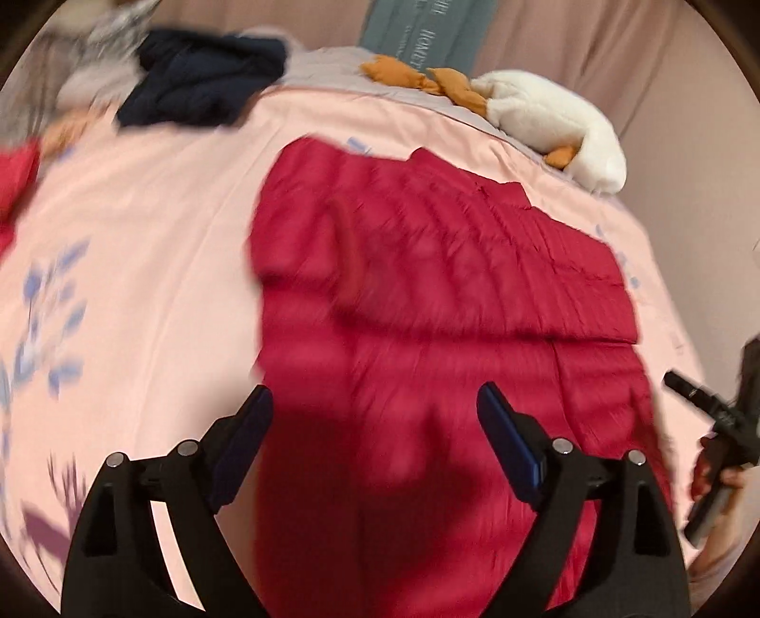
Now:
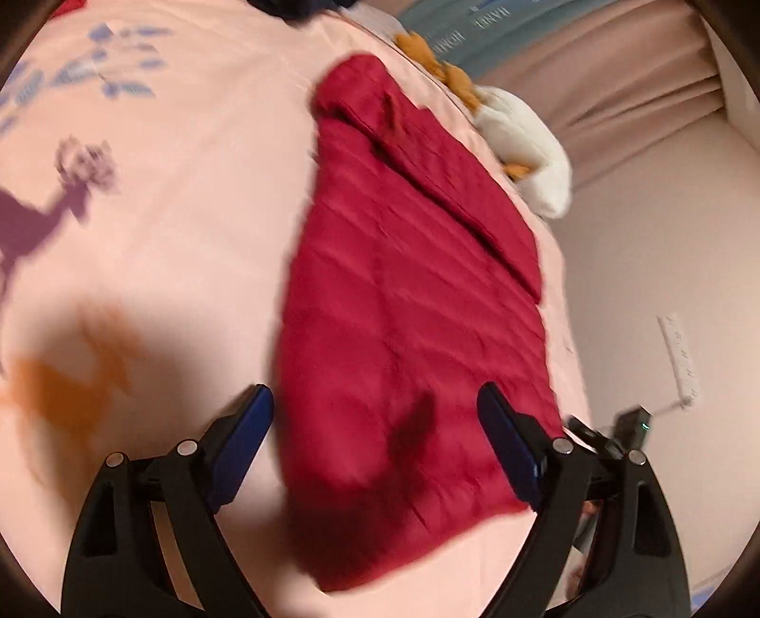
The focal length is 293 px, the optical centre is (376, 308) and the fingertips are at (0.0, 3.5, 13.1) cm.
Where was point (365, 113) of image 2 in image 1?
[308, 254]
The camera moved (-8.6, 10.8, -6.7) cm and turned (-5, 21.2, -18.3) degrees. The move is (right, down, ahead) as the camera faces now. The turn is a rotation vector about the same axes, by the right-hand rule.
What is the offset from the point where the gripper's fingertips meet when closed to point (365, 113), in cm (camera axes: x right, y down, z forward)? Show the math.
Match in image 1: (308, 254)
Lens distortion: significant, but it mostly cancels in the depth
With the camera's turn undone = (308, 254) rotated by (5, -21.2, 18.3) degrees = (206, 174)
Disparity in x = 206 - 365 = -159 px
Pixels from centre = 206 - 376 = -170 px
Depth = (focal length * move right - pixels from centre * move ahead) / disparity = (293 * (-8.6) - (-170) * (-6.7)) / (-159) = (-2519.8 - 1139) / (-159) = -3658.8 / (-159) = 23.0 cm
Right of the camera: about -1.1 cm
Down from the camera: about -18.3 cm
From the fingertips = (right, down, depth) - fingertips = (-1.1, -18.3, 23.0) - (0.0, 3.5, 13.1) = (-1.1, -21.8, 9.9) cm
Between the fingers? no
